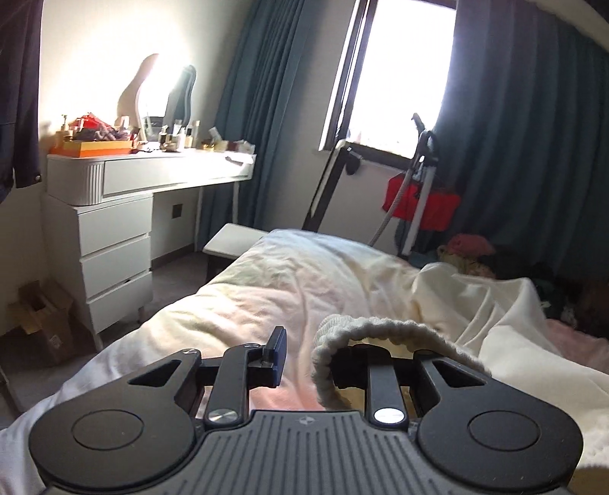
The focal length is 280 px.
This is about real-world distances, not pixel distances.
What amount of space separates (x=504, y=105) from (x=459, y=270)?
104.7 cm

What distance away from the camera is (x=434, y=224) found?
123.0 cm

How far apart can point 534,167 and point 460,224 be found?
63.4 centimetres

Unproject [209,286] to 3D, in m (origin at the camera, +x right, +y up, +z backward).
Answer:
(-0.163, -0.038, -0.459)

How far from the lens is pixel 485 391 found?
62 mm

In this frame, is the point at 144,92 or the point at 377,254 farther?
the point at 144,92

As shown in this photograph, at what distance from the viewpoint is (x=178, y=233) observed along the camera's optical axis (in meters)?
1.77

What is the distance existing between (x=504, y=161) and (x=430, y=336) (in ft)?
5.75

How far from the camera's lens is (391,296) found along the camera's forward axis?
20.01 inches

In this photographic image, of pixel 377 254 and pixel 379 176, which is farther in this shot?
pixel 379 176

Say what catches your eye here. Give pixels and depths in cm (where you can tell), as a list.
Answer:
- white dresser (113, 228): 83.2 cm
- cardboard box (38, 320)
- cream sweatshirt (491, 304): 41.1 cm
- red bag (437, 212): 120.3 cm
- bed (266, 297): 41.2 cm

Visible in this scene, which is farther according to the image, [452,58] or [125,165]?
[452,58]

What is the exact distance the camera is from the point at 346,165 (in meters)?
1.67

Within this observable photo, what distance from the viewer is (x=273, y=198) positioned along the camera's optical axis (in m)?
1.88

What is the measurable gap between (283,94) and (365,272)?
151.7 centimetres

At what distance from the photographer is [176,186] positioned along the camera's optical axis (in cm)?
108.1

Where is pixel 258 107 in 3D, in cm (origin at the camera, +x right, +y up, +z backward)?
(-31.3, 101.8, -163.2)

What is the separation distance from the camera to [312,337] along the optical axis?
1.159 ft
